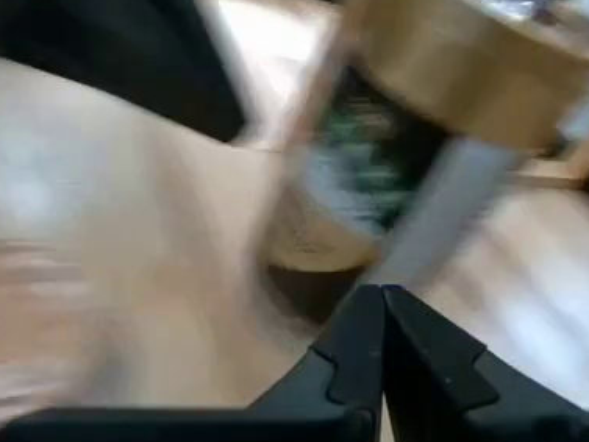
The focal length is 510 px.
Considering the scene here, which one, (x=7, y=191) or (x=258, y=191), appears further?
(x=258, y=191)

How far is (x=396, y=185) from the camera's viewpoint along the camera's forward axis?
0.129 m

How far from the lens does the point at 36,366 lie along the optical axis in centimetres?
12.7

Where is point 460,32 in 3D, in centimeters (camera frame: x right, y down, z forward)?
(3.5, -4.0, 10.4)

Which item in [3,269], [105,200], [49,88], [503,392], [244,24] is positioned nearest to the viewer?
[503,392]

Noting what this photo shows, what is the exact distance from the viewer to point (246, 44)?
31.8cm

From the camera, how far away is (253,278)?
0.175 m

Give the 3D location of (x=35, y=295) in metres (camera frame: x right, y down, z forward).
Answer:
(-0.069, 0.020, 0.140)

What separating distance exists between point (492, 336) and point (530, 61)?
0.130 meters

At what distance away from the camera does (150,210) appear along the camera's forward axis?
0.181m

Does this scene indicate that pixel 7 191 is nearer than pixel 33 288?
No

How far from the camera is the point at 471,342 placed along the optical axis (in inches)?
2.92

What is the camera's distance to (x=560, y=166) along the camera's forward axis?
358mm

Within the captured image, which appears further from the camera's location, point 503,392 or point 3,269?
point 3,269

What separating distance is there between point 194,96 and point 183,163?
6.3 cm

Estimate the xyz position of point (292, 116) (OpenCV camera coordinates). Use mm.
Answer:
(0, -55, 270)

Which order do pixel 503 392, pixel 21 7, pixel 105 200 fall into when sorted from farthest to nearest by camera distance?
pixel 105 200
pixel 21 7
pixel 503 392

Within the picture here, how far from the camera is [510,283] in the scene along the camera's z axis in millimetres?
236

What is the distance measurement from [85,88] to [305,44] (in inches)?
7.27

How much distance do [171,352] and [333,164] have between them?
6.8 cm

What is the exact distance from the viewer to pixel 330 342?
0.075 m

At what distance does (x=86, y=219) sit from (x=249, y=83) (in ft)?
0.468

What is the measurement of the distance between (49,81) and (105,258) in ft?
0.316
